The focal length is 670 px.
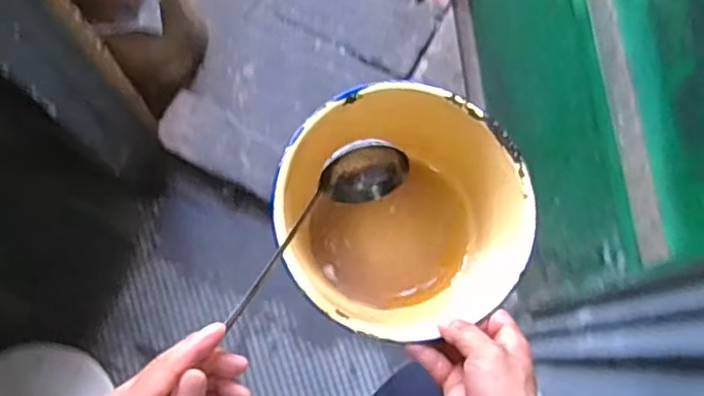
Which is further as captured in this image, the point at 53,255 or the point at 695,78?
the point at 53,255

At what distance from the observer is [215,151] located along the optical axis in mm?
1539

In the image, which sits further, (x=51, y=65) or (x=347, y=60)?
(x=347, y=60)

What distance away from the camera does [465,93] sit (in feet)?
5.254

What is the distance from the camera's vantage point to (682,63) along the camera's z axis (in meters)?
0.687

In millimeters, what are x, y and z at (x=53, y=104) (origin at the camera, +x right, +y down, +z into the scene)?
(-483, -151, 1078)

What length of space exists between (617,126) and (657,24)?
4.97 inches

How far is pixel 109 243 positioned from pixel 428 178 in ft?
4.153

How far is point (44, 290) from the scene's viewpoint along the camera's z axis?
161.7 cm

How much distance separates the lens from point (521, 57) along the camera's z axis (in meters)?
1.230

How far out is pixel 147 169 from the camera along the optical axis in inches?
61.14

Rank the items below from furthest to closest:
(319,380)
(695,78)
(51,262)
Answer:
(51,262), (319,380), (695,78)

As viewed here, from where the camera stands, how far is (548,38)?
1068mm

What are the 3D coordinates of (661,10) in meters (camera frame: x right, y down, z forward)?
(0.333, -0.202, 0.718)

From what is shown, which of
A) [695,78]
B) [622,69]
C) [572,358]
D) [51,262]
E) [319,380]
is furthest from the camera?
[51,262]

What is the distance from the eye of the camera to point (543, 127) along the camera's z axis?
45.12 inches

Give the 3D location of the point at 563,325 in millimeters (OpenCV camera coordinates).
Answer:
(307, 185, 969)

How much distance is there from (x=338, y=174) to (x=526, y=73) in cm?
78.9

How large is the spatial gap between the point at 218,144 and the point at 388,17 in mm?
567

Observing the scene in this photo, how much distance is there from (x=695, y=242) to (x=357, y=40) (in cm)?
118.1

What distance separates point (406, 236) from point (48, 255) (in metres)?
1.263

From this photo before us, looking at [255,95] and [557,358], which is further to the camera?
[255,95]

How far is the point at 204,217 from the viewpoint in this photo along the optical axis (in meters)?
1.541
